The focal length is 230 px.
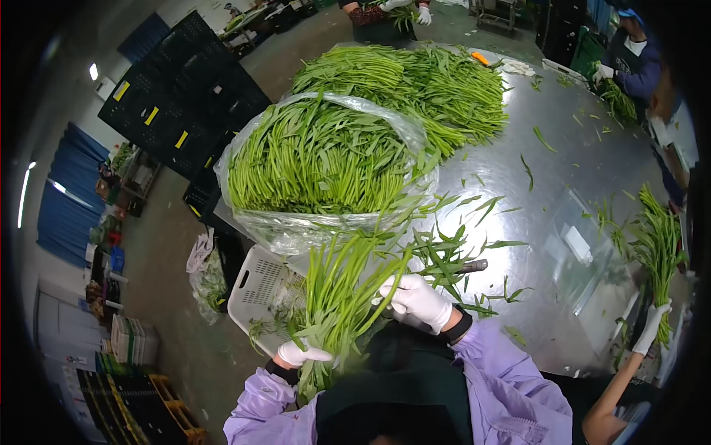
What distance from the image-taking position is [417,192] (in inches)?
25.51

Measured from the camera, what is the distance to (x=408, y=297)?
1.066ft

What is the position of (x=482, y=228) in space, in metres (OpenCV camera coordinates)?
(0.339, 0.025, 0.557)

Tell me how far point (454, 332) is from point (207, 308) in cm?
174.5

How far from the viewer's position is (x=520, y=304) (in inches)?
17.89

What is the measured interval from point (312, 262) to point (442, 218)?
0.382m

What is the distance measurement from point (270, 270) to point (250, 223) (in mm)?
558

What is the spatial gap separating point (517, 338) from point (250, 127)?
38.50 inches

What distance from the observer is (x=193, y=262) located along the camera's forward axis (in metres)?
1.523

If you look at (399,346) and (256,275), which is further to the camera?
(256,275)

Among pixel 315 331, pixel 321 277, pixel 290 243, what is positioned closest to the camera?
pixel 315 331

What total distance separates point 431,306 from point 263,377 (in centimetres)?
32.8

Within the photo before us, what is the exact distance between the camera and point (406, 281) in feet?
1.113

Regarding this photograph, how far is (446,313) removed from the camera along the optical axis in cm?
31.5

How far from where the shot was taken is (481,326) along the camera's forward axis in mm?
309

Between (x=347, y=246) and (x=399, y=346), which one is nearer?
(x=347, y=246)

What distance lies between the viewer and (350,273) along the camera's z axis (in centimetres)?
34.6

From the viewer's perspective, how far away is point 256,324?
37.38 inches

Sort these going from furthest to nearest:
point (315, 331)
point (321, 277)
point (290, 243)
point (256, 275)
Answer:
point (256, 275), point (290, 243), point (321, 277), point (315, 331)

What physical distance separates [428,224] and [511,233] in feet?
0.805

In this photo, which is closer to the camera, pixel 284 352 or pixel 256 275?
pixel 284 352

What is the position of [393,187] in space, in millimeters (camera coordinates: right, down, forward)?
(103, -93, 664)

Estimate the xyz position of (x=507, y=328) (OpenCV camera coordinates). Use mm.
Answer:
(386, 281, 444)
